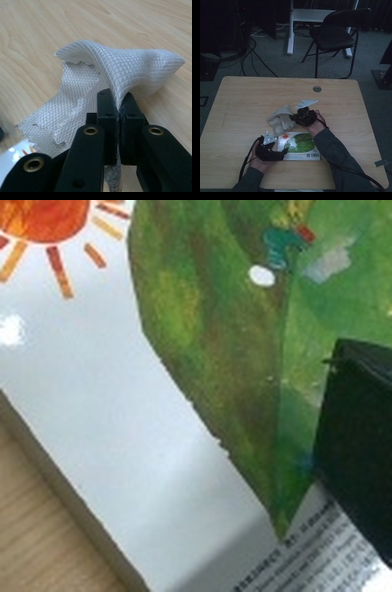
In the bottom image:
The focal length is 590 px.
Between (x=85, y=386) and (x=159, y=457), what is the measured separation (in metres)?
0.017

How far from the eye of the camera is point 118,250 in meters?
0.115

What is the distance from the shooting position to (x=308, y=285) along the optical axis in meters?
0.128

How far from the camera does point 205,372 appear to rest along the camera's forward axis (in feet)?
0.361

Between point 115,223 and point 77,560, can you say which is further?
point 115,223

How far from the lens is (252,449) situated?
10.7 centimetres

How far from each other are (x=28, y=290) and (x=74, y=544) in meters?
0.045

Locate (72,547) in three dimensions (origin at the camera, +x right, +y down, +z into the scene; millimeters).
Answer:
(-21, 25, 98)

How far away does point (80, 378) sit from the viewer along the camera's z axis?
0.330 feet

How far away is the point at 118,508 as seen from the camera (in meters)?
0.094

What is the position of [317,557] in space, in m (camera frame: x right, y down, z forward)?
(0.018, 0.025, 0.103)

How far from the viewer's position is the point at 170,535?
9.5 cm

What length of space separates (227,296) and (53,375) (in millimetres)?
40

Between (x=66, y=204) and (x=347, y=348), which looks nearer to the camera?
(x=347, y=348)

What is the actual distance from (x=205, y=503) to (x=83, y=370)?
1.18 inches

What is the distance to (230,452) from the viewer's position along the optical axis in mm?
105

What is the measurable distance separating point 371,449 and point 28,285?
62 millimetres

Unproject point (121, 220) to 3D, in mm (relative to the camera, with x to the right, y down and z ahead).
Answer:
(-15, -36, 119)

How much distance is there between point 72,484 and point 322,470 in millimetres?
43

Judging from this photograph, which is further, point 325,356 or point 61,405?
point 325,356

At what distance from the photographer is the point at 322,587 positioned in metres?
0.101
